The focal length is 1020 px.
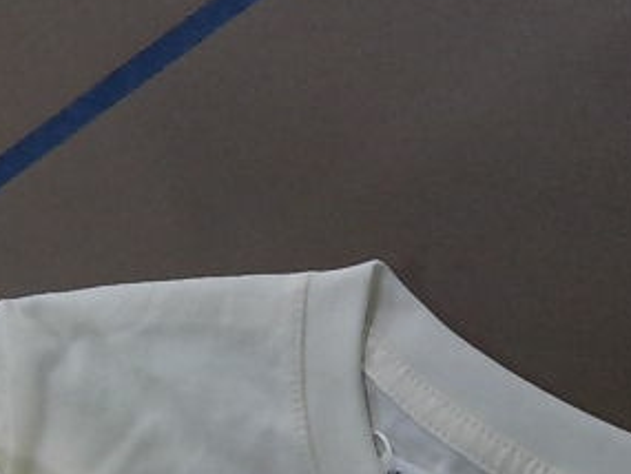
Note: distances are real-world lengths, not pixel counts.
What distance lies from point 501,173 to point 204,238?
0.097 metres

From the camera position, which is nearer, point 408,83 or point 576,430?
point 576,430

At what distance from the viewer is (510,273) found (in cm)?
29.5

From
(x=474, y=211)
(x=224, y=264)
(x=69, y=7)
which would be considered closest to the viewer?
(x=474, y=211)

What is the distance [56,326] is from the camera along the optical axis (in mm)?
346

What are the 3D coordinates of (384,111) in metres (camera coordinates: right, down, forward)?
(0.021, -0.038, 0.318)

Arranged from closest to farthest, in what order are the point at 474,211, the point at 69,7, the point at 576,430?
the point at 576,430 → the point at 474,211 → the point at 69,7

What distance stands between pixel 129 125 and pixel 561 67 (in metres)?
0.142

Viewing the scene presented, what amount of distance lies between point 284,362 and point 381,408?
0.115ft

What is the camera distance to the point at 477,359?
291mm

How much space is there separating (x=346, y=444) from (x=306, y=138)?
0.317ft

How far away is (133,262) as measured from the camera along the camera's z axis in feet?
1.113

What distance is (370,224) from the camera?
0.313 m

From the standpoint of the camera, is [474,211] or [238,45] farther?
[238,45]

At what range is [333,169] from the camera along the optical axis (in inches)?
12.64

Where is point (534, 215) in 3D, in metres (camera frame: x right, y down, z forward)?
(0.064, -0.006, 0.295)

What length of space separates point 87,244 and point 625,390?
0.180 metres

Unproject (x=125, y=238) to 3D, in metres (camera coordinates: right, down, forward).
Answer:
(-0.061, 0.001, 0.342)

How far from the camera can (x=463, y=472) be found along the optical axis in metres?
0.283

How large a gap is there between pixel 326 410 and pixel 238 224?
0.067 m

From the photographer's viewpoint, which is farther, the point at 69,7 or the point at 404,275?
the point at 69,7

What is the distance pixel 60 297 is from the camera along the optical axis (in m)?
0.347

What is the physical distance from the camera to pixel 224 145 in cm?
33.6
